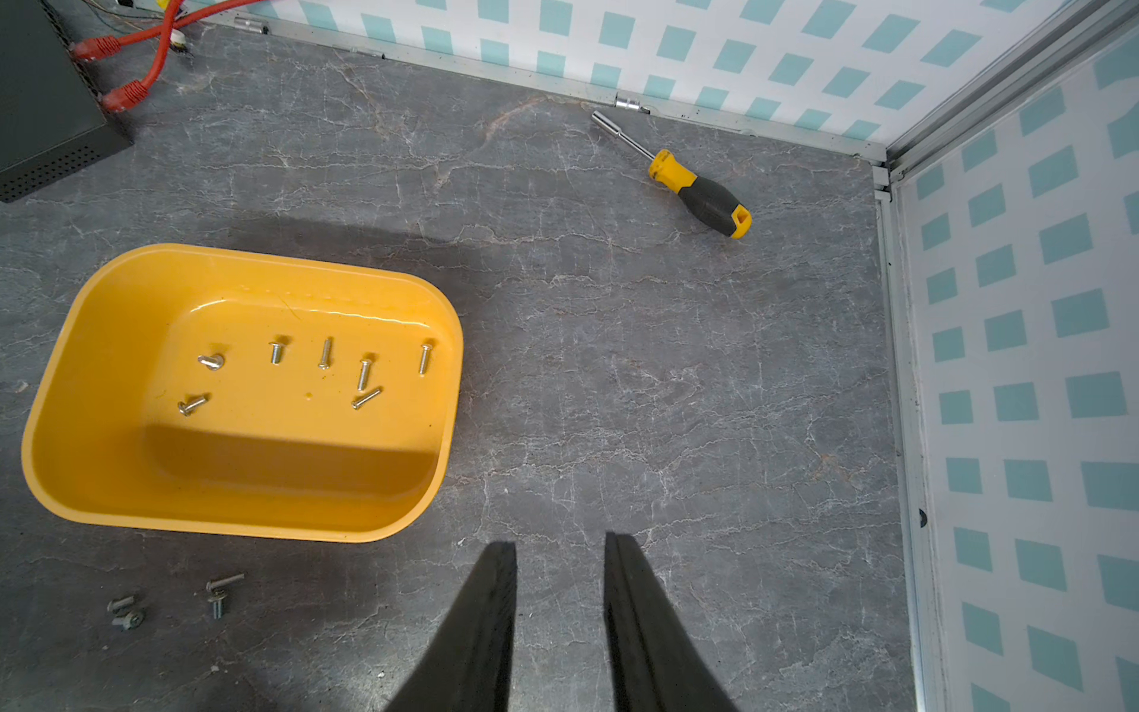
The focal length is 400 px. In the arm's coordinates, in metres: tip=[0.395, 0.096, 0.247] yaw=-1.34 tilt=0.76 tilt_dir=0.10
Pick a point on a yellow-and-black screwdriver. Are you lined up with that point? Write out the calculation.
Yellow-and-black screwdriver: at (700, 187)
Spot straight below the gripper: (526, 500)
Gap right in the picture ≈ 0.157 m
Gap up in the picture ≈ 0.264 m
Picture right, in the arm's axes = (cos(yaw), sin(yaw)) = (cos(-1.34), sin(-1.34)) = (0.229, -0.973)
Picture up, in the arm's axes = (-sin(yaw), cos(yaw)) = (0.973, 0.229)
Move = gap right × picture right + gap up × picture up = 0.157 × (0.229, -0.973) + 0.264 × (0.973, 0.229) = (0.293, -0.092) m
Target = tip + move = (0.395, 0.096) + (0.293, -0.092) = (0.688, 0.004) m
Length of the move = √(0.293² + (-0.092)²) = 0.307 m
Lined up (within 0.02 m)? 0.307 ≥ 0.02, so no
